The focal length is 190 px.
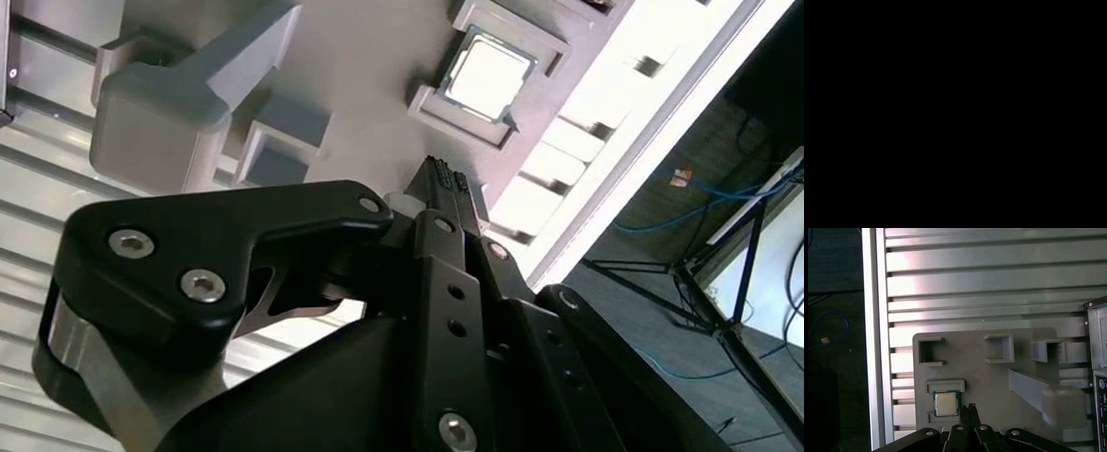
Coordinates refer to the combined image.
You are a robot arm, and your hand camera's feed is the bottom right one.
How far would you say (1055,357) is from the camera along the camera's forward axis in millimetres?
256

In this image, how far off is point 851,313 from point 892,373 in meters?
1.10

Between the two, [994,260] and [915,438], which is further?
[994,260]

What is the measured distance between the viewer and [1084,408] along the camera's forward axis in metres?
0.14

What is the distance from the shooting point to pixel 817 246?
1.22 m

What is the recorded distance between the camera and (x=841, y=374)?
1168 mm

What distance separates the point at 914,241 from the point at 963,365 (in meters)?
0.21

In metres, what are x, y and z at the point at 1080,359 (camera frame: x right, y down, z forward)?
(0.191, 0.027, 0.284)

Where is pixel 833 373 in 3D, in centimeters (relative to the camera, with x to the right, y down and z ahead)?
(-79.6, 19.9, 116.9)

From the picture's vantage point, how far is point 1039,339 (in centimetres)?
27.9

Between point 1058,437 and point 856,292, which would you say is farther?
point 856,292

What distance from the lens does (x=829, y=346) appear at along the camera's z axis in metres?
1.18

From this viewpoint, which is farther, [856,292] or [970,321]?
[856,292]

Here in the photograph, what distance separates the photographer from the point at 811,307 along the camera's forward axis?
119.4 centimetres

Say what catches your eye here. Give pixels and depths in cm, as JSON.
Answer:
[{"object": "grey fixture plate", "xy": [994, 382], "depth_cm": 27.7}, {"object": "cpu", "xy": [947, 404], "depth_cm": 26.3}]

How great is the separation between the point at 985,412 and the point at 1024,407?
59 millimetres

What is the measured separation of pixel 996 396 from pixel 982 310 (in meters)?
0.13

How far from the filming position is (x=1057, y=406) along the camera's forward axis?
0.449ft
